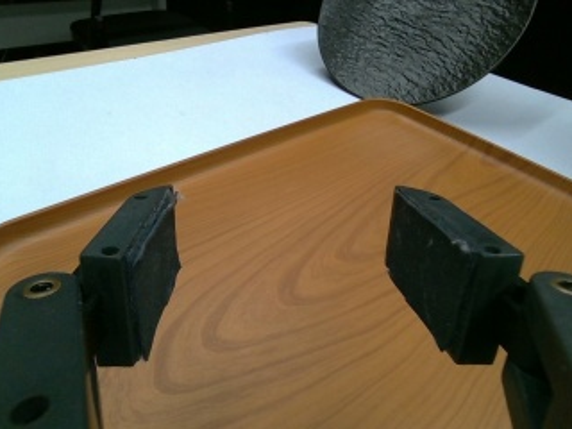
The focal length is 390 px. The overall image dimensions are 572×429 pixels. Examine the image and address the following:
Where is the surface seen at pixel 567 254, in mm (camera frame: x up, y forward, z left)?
(-26, 262, -181)

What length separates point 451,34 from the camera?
0.400 meters

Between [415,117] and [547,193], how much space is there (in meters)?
0.128

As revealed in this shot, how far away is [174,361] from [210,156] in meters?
0.153

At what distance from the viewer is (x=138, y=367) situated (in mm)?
161

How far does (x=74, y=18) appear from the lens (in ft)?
4.448

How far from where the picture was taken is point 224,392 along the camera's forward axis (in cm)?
15.9

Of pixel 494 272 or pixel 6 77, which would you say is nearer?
pixel 494 272

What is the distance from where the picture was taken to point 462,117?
42.0cm

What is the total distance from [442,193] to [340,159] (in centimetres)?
7.9

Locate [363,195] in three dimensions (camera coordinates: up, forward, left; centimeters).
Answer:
(1.3, 28.1, -5.5)

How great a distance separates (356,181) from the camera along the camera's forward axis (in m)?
0.293

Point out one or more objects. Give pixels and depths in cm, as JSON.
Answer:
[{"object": "textured plate", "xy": [419, 43], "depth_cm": 41.5}, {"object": "wooden tray", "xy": [301, 269], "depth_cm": 21.8}]

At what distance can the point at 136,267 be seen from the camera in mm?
74

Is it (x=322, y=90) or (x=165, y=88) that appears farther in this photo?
(x=322, y=90)

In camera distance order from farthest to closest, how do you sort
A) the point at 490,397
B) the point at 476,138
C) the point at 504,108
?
1. the point at 504,108
2. the point at 476,138
3. the point at 490,397

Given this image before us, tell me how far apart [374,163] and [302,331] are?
173 mm

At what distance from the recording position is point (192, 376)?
0.162m
